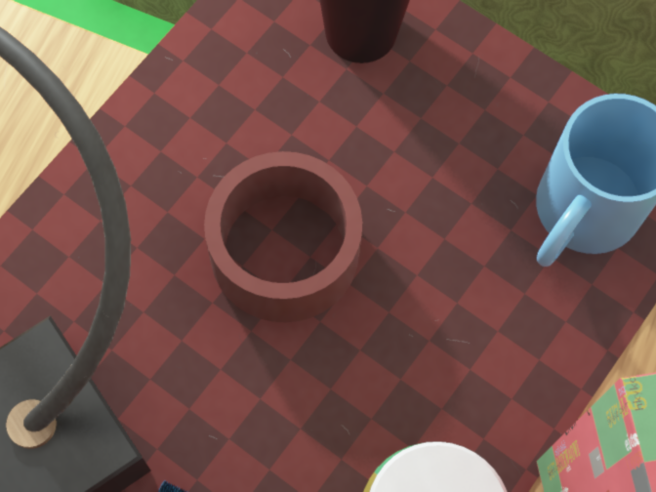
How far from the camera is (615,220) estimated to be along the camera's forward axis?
717 millimetres

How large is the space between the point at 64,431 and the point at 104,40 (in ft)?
0.93

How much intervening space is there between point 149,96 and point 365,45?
0.15 m

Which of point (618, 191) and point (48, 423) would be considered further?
point (618, 191)

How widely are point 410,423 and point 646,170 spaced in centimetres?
21.7

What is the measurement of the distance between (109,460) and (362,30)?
1.015ft

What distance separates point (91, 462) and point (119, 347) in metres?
0.09

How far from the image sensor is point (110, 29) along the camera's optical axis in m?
1.58

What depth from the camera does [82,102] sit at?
80.3 cm

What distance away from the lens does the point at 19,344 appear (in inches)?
27.35

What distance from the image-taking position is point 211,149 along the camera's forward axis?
0.79 meters

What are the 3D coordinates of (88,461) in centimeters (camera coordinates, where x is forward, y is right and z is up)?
(67.2, -13.4, -12.1)

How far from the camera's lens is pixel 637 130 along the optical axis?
739 mm

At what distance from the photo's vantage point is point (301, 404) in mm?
733

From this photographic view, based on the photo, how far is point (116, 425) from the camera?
2.229 feet

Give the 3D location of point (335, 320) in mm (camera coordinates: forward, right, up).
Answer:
(752, 5, -47)

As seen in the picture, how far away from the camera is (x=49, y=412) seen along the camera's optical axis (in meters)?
0.66

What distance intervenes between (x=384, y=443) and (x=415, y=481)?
0.363ft

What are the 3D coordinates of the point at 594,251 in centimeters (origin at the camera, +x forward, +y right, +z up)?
(76.7, 17.0, -0.3)
